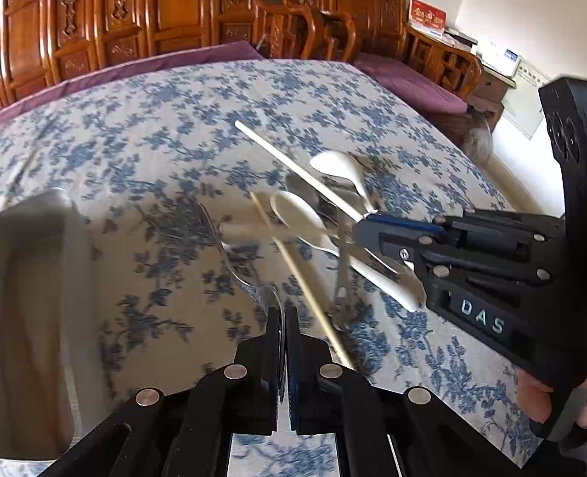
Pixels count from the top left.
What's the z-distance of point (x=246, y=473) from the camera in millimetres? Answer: 128
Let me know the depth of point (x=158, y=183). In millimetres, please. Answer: 266
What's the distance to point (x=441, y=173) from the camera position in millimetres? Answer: 358
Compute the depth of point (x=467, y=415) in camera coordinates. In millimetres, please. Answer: 162
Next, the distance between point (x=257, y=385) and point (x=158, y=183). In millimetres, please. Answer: 252
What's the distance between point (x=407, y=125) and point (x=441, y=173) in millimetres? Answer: 130
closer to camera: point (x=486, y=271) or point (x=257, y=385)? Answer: point (x=257, y=385)
